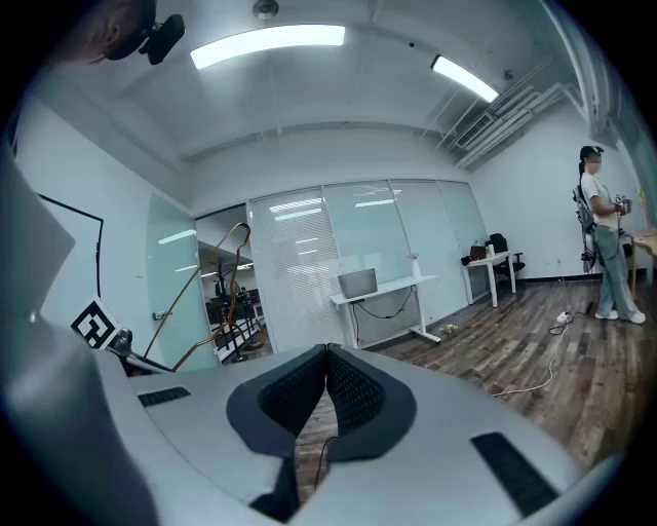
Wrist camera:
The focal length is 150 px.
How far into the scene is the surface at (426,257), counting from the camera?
2.16m
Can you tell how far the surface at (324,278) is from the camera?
1.97m
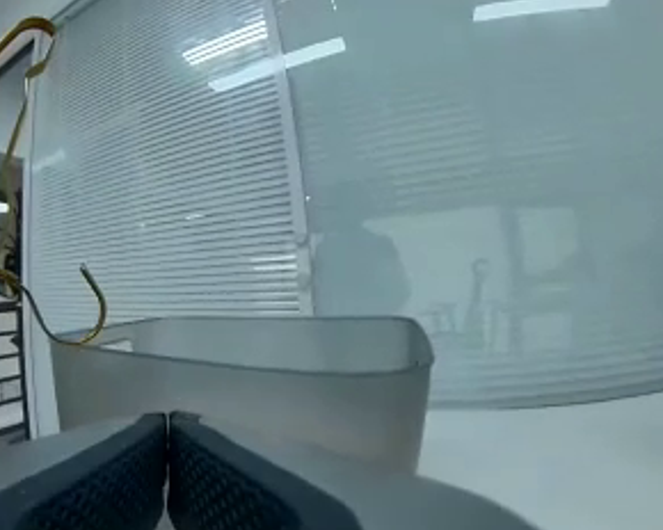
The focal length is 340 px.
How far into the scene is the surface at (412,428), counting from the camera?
0.23m
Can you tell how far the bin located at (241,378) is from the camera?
0.22m
